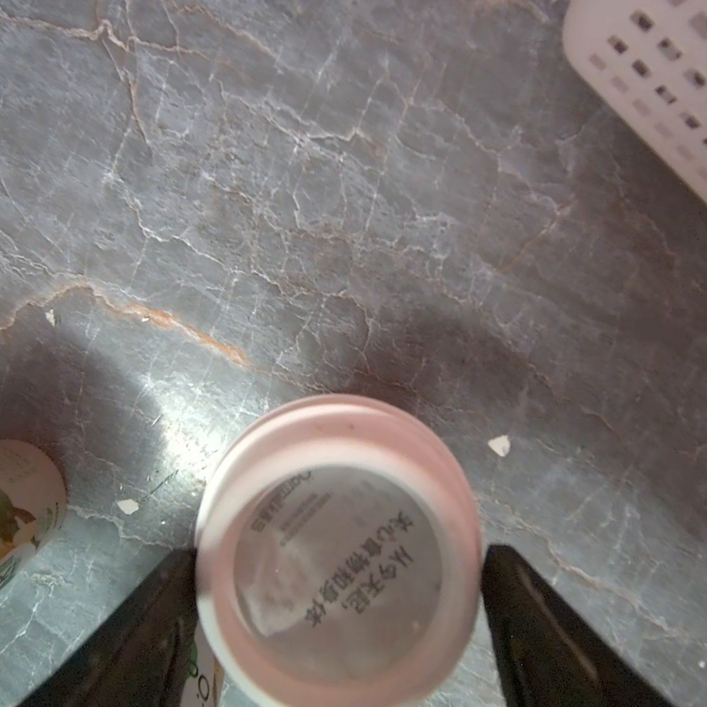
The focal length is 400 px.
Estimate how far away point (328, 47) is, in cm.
15.7
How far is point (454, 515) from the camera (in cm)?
8.6
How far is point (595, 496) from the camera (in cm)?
16.7
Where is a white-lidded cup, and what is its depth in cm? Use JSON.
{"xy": [337, 534], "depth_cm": 9.3}
